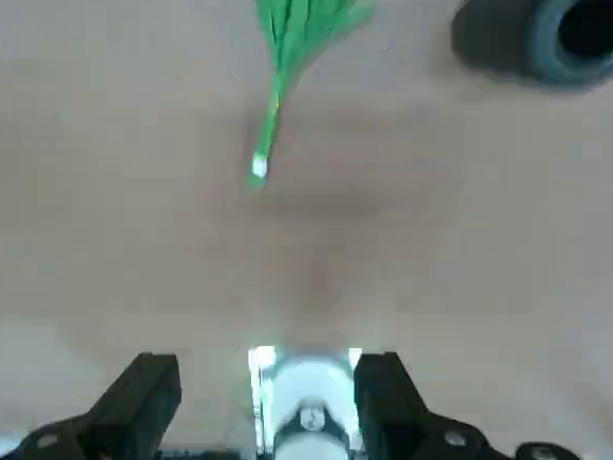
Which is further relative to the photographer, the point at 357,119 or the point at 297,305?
the point at 297,305

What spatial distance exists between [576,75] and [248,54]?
346 millimetres

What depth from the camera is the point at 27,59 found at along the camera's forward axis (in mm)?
507

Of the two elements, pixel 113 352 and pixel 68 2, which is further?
pixel 113 352

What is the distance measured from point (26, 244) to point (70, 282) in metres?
0.089

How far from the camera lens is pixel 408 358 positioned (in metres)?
0.726

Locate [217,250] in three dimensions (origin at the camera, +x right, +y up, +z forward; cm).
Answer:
(-13.7, -3.2, 63.0)

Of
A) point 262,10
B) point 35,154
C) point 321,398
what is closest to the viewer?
point 262,10

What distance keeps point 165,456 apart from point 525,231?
823 mm

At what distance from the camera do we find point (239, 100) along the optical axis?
528mm

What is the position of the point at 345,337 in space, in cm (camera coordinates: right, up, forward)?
(6.6, -18.3, 70.6)

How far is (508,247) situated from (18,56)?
71.8cm

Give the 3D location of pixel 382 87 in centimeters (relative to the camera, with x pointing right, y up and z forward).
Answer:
(9.5, 17.9, 51.9)

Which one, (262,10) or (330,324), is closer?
(262,10)

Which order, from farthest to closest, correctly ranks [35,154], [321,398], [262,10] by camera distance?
[321,398] > [35,154] > [262,10]

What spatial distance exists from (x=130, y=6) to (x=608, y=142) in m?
0.628

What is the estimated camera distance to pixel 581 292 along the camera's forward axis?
2.154 feet

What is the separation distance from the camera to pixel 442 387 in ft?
2.482

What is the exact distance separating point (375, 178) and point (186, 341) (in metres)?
0.429

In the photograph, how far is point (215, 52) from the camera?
50.3cm

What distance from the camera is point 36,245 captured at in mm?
630

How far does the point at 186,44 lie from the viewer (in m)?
0.498

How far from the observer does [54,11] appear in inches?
19.01
